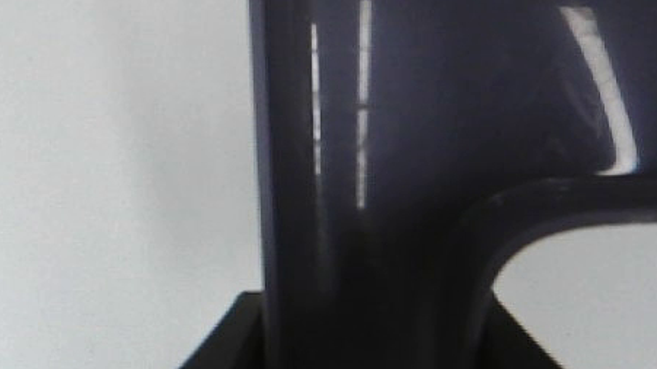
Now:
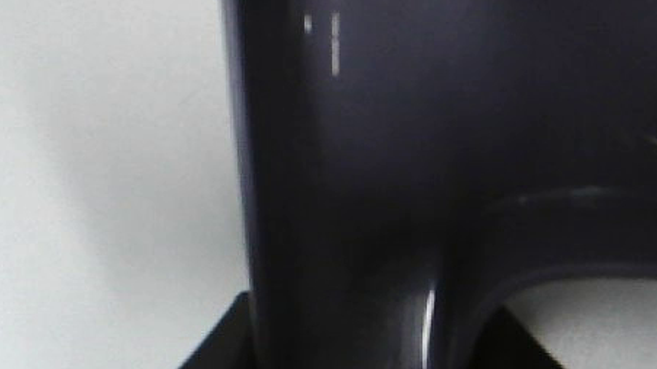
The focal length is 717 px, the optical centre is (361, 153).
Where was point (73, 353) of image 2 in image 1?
out of view
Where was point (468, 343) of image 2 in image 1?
on the gripper
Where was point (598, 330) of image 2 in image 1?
out of view
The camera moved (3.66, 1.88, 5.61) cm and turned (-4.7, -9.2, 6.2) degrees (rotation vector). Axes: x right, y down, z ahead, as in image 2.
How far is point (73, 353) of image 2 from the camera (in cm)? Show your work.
Same point in image 1: out of view, so can't triangulate
Depth ≈ 14.7 cm
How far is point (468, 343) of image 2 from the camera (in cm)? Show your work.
Same point in image 1: it moves with the camera, so can't triangulate
Depth ≈ 10.6 cm
